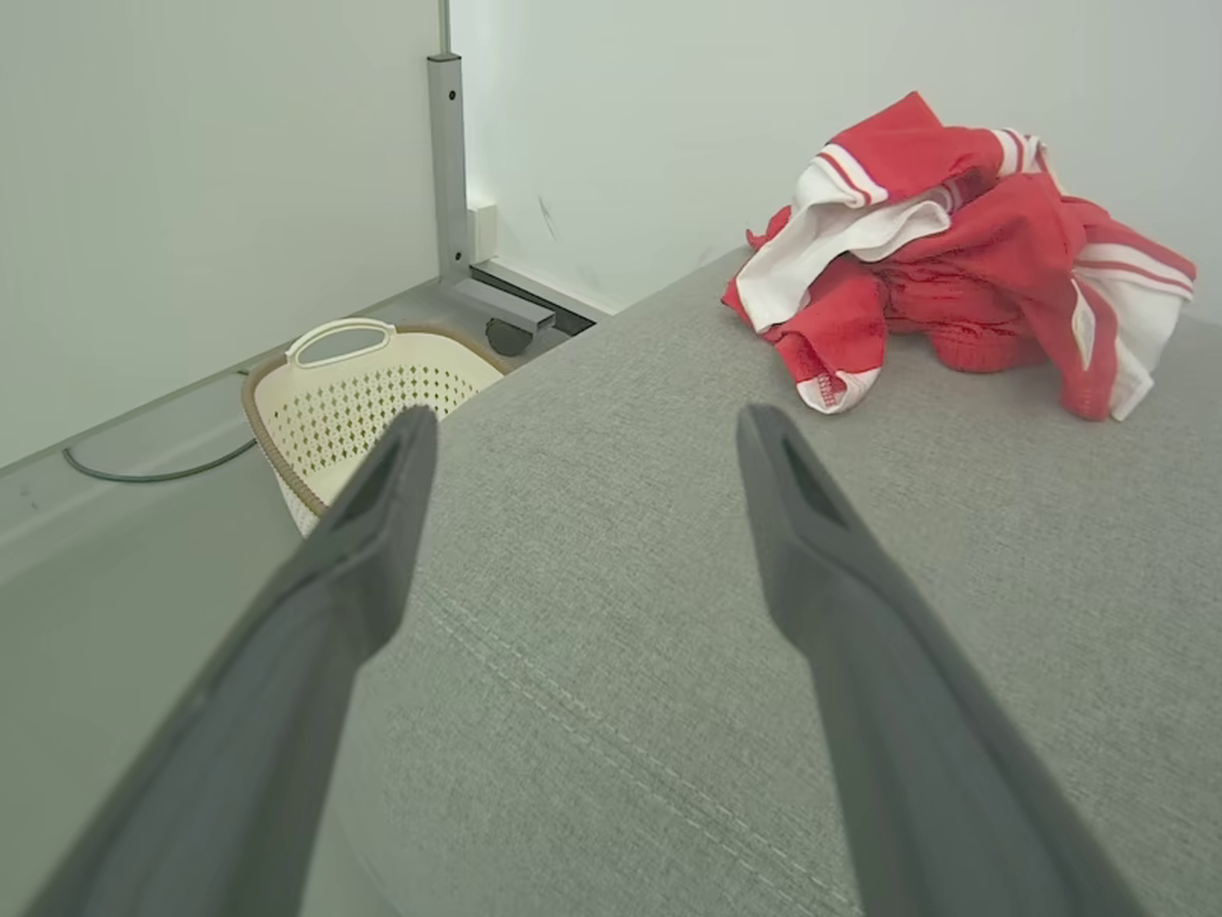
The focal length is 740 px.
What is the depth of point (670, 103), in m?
0.825
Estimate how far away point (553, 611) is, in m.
0.272
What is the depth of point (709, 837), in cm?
21.7
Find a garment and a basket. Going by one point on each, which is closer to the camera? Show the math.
Garment: at (958, 269), depth: about 35.5 cm
Basket: at (363, 401), depth: about 80.5 cm
Compare the depths: 35.5 < 80.5
Answer: garment
